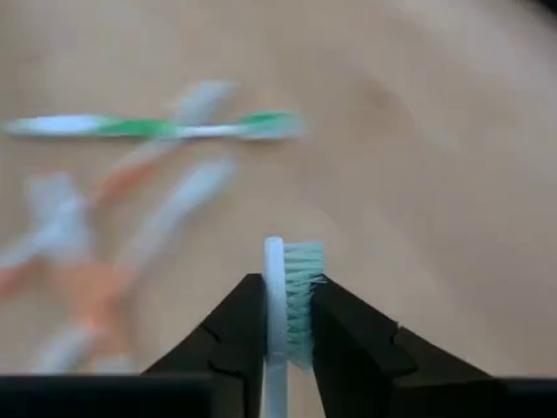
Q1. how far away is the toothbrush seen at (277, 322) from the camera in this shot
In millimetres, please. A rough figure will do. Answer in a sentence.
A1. The camera is separated from the toothbrush seen at (277, 322) by 92 millimeters.

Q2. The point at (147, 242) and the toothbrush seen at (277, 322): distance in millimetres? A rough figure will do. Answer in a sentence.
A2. The Euclidean distance from the point at (147, 242) to the toothbrush seen at (277, 322) measures 150 millimeters.

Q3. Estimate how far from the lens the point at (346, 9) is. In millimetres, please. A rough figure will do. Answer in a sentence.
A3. From the lens, the point at (346, 9) is about 285 millimeters away.

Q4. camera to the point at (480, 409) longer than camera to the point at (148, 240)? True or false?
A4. False

